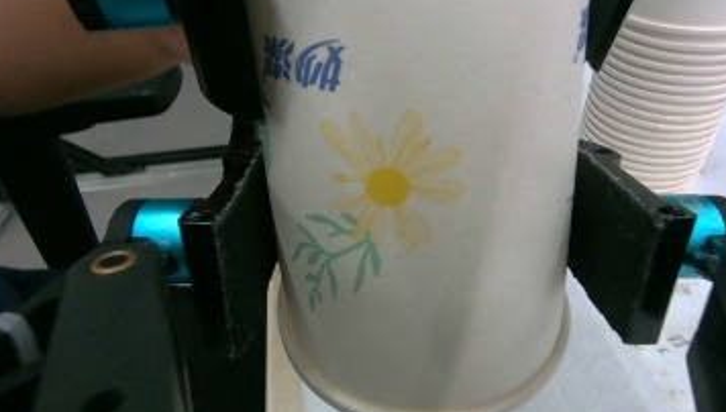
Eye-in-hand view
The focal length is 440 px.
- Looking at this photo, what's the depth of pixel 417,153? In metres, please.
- 0.070 m or so.
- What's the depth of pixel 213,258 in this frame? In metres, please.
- Around 0.074 m.
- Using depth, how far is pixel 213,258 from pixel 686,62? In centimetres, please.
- About 23.4 cm, straight-line.
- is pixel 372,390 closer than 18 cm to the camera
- yep
